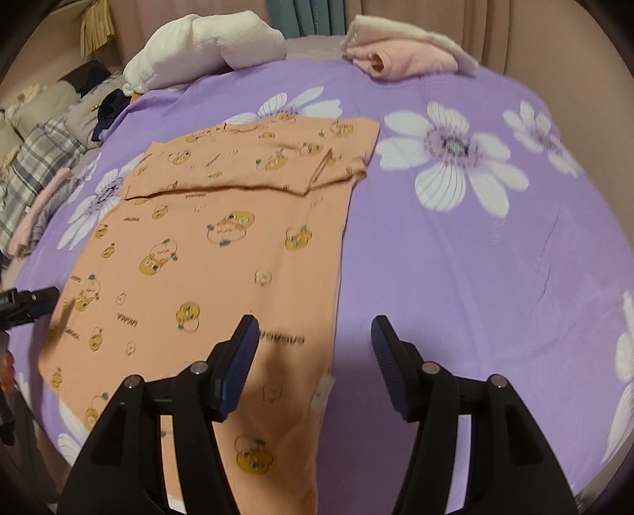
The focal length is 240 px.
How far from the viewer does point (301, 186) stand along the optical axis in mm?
233

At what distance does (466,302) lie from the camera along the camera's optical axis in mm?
155

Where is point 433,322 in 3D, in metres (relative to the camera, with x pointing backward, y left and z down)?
(-0.150, -0.079, 0.043)

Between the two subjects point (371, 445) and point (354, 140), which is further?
point (354, 140)

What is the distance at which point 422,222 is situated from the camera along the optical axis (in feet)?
0.659

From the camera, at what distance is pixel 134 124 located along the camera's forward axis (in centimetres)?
42.9

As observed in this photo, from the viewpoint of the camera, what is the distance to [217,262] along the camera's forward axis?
19.2 cm

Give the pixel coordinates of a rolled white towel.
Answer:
(206, 48)

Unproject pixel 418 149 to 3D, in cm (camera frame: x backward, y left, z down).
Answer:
(-26.9, -12.7, -14.0)

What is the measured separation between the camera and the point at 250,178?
246 mm

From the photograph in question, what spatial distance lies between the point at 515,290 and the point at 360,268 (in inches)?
5.46

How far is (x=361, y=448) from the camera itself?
0.359ft

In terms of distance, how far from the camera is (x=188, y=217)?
23.3 cm

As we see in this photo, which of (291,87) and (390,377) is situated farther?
(291,87)

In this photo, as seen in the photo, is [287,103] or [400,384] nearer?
[400,384]

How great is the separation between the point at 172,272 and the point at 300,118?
0.290m

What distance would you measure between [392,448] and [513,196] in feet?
0.949
